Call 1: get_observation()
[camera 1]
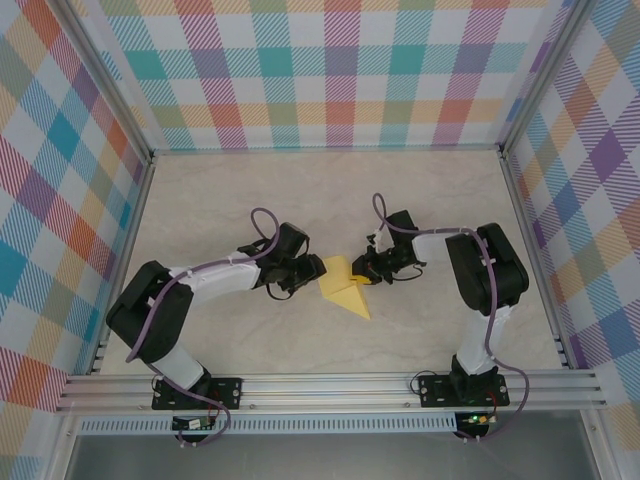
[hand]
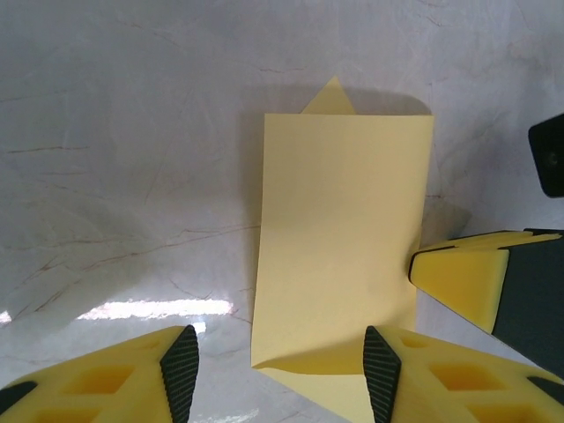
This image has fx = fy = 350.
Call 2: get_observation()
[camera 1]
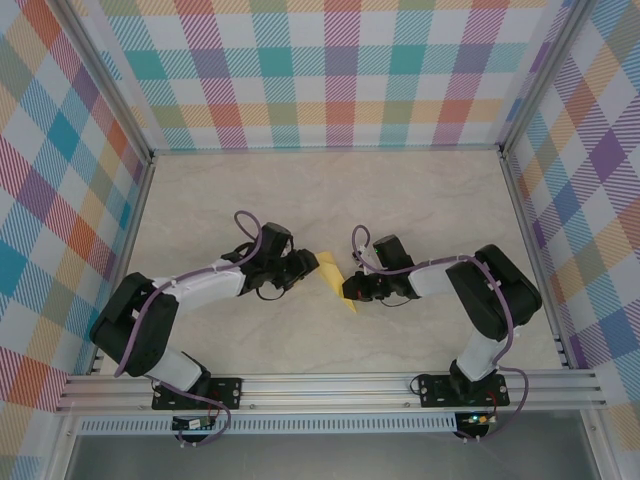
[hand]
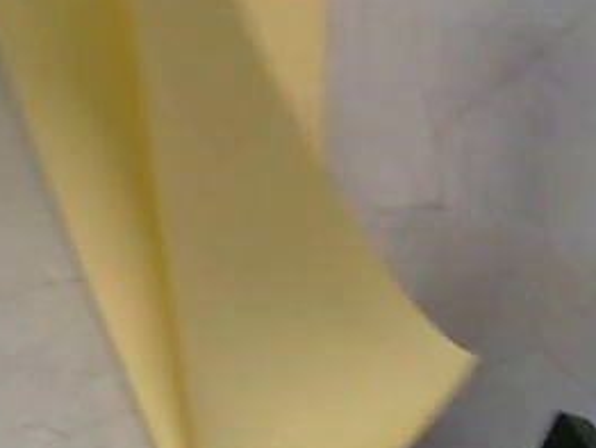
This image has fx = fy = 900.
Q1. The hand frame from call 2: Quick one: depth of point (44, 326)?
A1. ~5.6 inches

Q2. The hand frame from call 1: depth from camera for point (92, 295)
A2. ~4.0 inches

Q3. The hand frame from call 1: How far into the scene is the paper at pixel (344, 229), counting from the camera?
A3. ~5.8 inches

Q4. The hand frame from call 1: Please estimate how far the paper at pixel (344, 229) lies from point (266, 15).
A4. ~3.3 inches

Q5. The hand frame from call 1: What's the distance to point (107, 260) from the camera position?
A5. ~4.0 inches

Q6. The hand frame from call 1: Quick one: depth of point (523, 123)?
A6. ~8.1 inches

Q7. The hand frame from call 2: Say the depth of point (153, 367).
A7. ~6.3 inches

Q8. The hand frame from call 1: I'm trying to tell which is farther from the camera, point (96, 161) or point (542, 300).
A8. point (542, 300)

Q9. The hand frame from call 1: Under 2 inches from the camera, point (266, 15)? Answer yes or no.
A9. no

